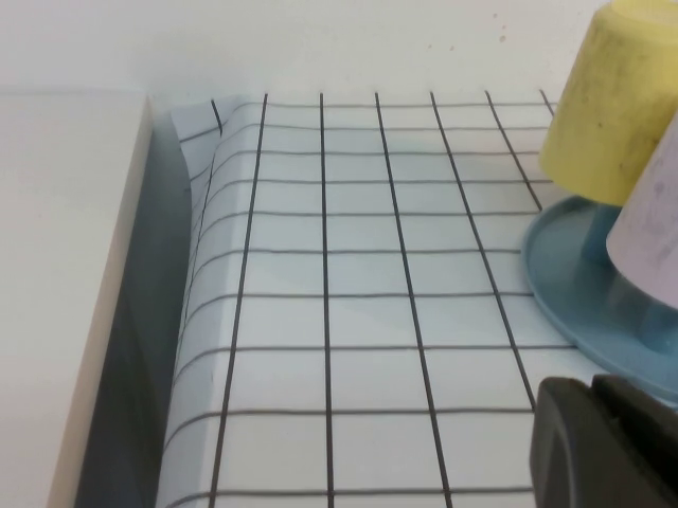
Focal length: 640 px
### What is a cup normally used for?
Holding drinks

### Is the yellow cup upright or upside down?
The yellow cup is upside down.

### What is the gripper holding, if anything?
The gripper does not appear to be holding anything in the part of it that is visible.

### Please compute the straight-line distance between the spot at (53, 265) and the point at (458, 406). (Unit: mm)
approx. 249mm

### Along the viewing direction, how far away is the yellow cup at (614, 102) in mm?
approx. 321mm

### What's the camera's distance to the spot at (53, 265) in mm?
approx. 385mm

